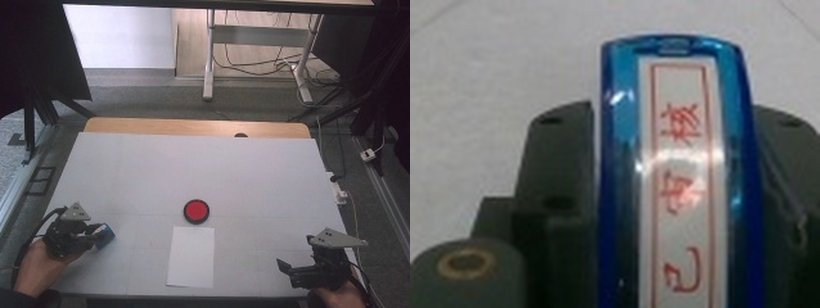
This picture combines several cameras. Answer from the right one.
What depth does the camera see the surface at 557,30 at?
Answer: 16.5 cm
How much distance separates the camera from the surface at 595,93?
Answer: 16.0 cm
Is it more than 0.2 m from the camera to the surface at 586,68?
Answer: no
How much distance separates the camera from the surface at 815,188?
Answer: 8.6 cm
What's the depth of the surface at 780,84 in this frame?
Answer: 16.2 cm
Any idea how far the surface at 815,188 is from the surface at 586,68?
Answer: 8.5 cm
